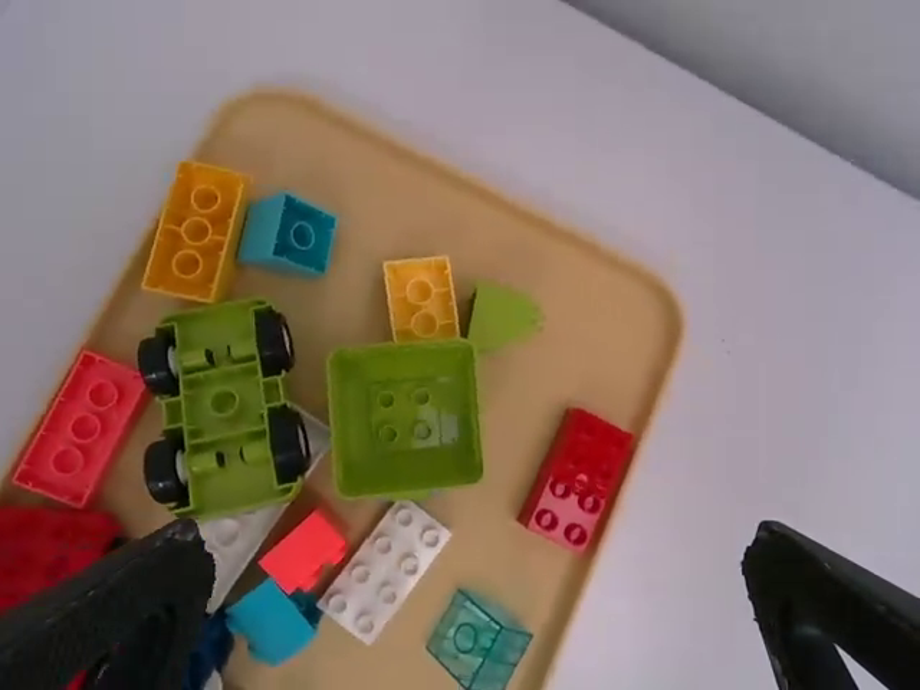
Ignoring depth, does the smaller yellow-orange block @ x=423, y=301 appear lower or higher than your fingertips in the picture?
In the picture, the smaller yellow-orange block @ x=423, y=301 appears higher than the fingertips.
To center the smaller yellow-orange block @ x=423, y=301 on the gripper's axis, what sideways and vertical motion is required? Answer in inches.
Move the gripper 1.0 inches to the left and 1.0 inches down.
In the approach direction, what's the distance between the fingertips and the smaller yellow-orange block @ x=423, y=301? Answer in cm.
18.6 centimetres in the pointing direction.
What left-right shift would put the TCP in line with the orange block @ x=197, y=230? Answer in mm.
130 millimetres to the left, approximately.
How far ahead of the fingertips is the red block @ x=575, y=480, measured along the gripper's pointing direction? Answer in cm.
Around 14.8 centimetres forward.
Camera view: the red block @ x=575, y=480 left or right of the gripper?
Easy: right.
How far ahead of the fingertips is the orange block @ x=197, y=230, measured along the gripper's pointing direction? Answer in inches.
Roughly 7.6 inches ahead of the tips.
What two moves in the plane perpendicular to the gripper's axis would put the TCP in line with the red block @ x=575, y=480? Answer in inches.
To line the gripper up with the red block @ x=575, y=480 in its own frame, it should move 2.0 inches to the right and 4.2 inches down.
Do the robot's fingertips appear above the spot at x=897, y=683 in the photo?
Yes.
